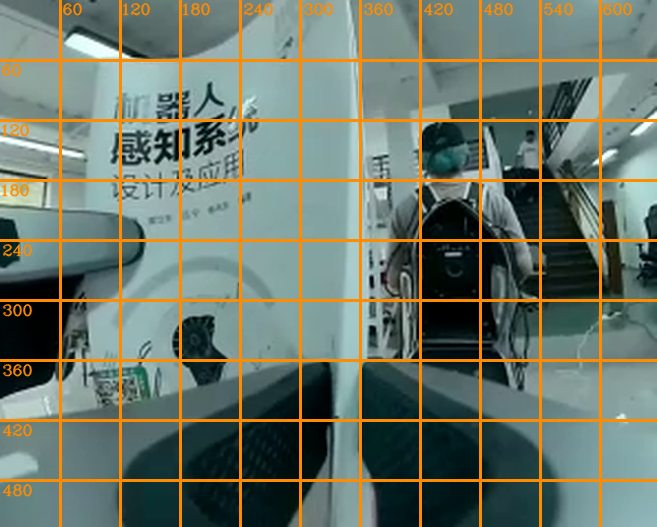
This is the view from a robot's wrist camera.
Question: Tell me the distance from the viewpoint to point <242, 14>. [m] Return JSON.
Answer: {"result_m": 1.84}

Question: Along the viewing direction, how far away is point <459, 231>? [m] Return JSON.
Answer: {"result_m": 0.99}

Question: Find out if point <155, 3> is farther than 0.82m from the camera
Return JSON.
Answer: {"result": true}

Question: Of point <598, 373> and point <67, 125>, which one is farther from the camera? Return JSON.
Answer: {"result": "point <67, 125>"}

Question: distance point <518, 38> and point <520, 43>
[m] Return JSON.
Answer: {"result_m": 0.07}

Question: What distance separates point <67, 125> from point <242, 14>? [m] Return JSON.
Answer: {"result_m": 2.76}

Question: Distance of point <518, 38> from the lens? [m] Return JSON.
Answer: {"result_m": 2.09}

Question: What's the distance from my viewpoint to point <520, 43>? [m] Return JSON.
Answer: {"result_m": 2.14}

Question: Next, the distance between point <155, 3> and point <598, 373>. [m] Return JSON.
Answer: {"result_m": 4.19}

